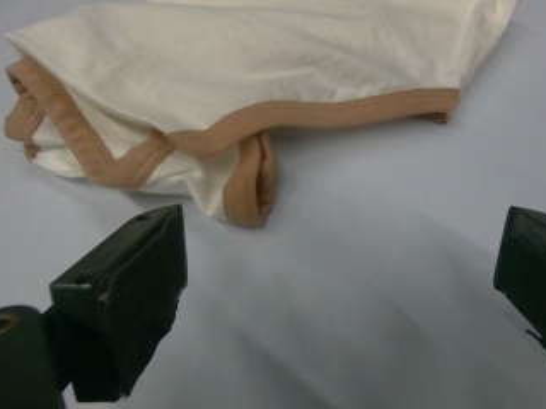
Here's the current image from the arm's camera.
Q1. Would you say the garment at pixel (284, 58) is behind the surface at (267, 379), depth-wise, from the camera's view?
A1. Yes

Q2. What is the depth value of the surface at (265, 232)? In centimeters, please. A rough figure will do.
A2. ~14 cm

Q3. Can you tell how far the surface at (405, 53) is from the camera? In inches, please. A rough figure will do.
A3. ~7 in

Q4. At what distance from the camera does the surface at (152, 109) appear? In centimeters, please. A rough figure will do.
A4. ~14 cm

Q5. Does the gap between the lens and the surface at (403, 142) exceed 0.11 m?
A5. Yes

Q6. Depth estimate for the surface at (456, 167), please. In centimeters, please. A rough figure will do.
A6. ~15 cm

